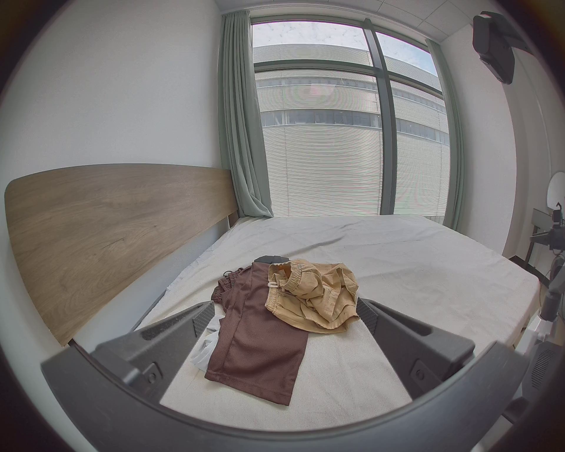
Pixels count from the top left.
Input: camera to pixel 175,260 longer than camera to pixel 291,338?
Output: yes
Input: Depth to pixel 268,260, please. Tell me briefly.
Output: 24.0 inches.
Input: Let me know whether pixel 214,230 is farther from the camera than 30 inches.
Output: yes
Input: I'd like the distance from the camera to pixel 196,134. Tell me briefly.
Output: It's roughly 32.9 inches from the lens.
